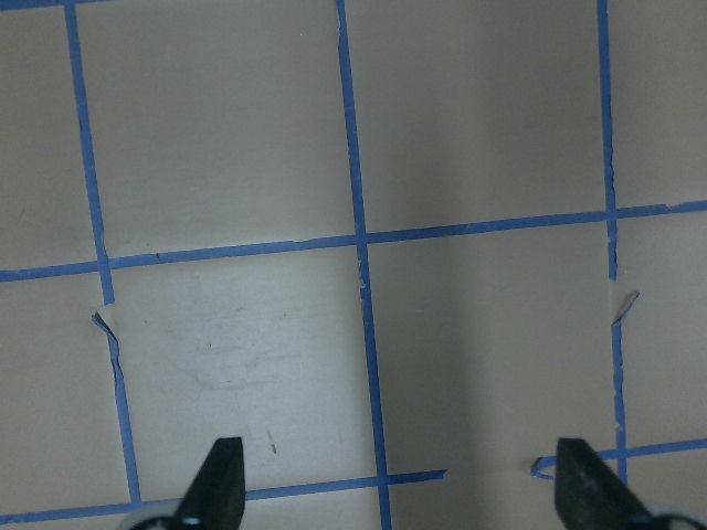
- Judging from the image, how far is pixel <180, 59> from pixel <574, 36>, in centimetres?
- 36.4 centimetres.
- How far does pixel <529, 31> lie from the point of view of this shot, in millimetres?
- 473 millimetres.
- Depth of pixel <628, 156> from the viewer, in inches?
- 19.2 inches.
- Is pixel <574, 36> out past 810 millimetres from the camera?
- Nope.
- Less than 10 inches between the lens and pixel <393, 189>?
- Nope.
